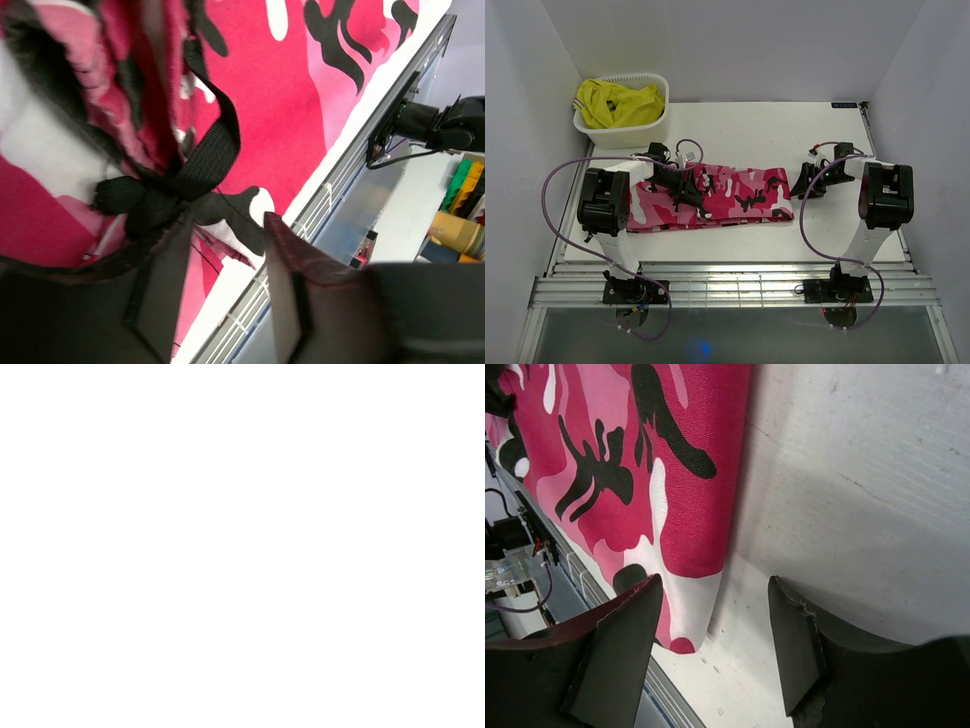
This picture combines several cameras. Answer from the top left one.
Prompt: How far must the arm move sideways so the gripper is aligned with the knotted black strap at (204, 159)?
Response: left by 0.8 cm

